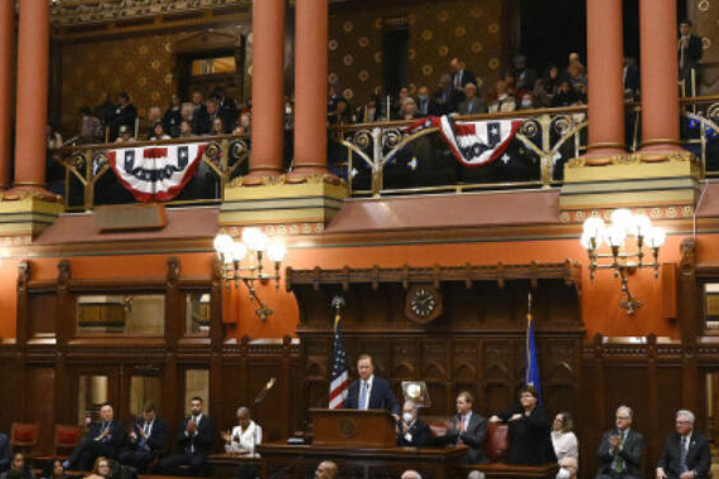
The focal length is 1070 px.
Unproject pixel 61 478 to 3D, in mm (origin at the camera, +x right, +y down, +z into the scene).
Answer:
(-3435, 2777, 12599)

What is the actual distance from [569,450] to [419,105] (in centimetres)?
635

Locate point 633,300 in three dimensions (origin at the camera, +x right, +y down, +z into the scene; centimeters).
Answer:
(333, 74, 1272)

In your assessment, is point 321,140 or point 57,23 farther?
point 57,23

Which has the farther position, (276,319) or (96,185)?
(96,185)

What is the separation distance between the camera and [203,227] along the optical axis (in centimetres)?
1597

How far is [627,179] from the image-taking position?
13.1 metres

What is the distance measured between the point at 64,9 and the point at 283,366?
12450 millimetres

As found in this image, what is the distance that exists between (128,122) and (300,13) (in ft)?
15.9

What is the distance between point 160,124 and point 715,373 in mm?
9929

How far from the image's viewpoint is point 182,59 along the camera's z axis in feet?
75.2

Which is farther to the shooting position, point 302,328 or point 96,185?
point 96,185

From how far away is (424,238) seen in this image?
14148mm

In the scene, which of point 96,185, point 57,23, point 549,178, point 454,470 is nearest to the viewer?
point 454,470

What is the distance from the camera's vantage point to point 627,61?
51.1 feet

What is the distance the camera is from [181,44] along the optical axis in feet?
74.7

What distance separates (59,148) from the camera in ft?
59.1

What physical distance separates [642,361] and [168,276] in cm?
697

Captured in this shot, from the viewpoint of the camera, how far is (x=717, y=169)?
538 inches

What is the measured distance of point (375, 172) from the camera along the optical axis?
15325 mm

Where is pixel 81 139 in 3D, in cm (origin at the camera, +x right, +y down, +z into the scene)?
(-494, -177, 1981)

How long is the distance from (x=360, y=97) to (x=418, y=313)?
26.9 feet

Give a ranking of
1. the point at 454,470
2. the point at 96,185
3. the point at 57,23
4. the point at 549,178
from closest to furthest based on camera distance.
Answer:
the point at 454,470
the point at 549,178
the point at 96,185
the point at 57,23
